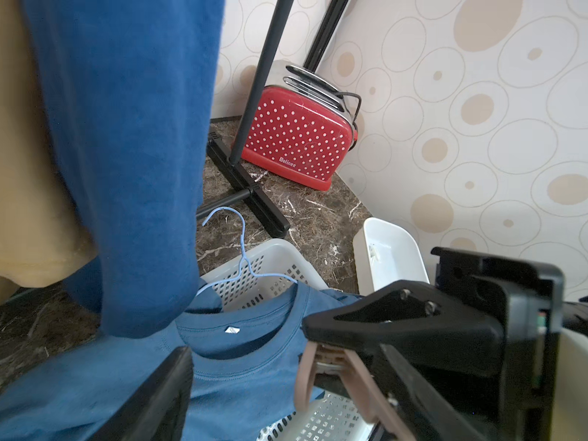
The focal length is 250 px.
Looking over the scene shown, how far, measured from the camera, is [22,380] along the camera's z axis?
0.202m

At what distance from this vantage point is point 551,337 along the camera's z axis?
0.109 m

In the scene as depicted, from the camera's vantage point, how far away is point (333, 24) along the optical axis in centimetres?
69.3

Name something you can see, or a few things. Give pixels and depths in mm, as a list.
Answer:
- tan pin [309,376]: 111 mm

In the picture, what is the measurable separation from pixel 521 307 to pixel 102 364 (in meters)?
0.319

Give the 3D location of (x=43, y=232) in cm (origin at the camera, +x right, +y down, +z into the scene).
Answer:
(-12.6, 0.5, 11.8)

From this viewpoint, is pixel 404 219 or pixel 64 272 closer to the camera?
pixel 64 272

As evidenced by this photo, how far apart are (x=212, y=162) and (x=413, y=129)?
519 mm

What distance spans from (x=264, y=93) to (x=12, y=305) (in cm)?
50.3

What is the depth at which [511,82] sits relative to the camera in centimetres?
51.4

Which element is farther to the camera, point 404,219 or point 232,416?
point 404,219

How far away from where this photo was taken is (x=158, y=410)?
0.224 ft

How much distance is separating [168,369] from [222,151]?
1.752 ft

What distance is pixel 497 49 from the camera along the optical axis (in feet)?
1.679

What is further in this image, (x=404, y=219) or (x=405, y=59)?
(x=404, y=219)

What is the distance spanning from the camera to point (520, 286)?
0.113 metres

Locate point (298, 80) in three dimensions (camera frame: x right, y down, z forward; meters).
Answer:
(0.010, -0.293, 0.551)

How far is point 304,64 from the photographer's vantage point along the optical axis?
2.546 feet
